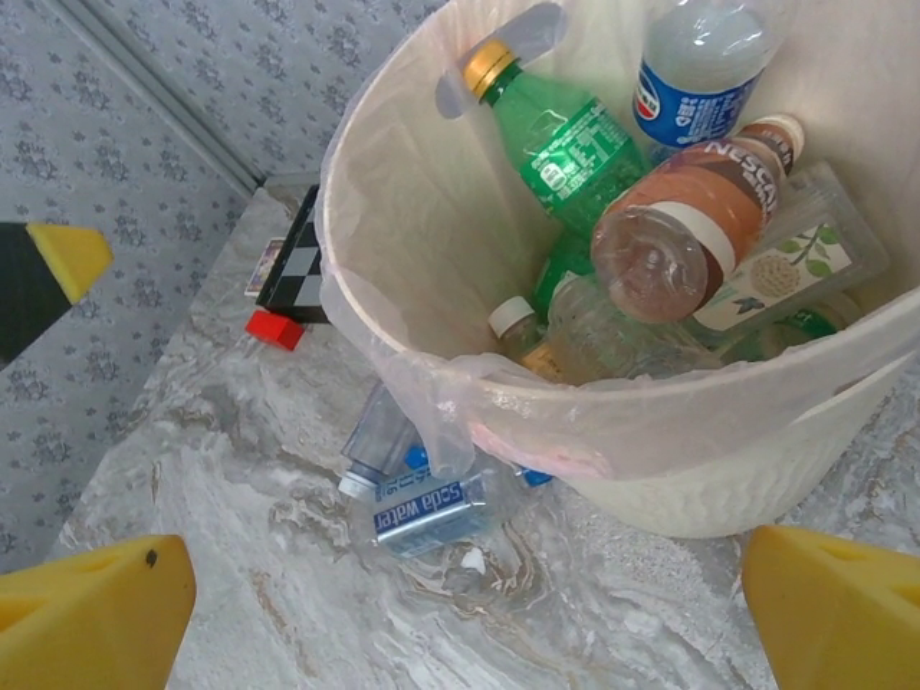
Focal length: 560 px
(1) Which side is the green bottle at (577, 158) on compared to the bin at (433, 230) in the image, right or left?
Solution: right
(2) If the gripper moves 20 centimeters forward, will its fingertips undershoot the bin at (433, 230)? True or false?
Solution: true
